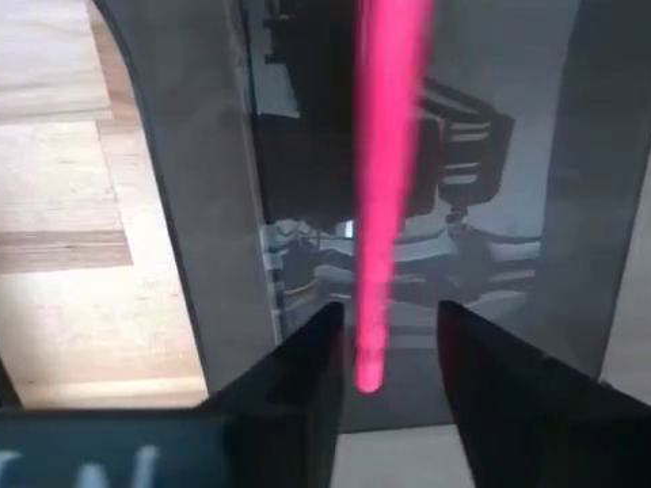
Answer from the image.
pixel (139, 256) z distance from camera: 14.4 cm
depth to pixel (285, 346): 8.0 cm
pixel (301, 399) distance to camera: 6.1 cm
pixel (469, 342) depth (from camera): 8.2 cm
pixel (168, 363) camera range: 16.1 cm
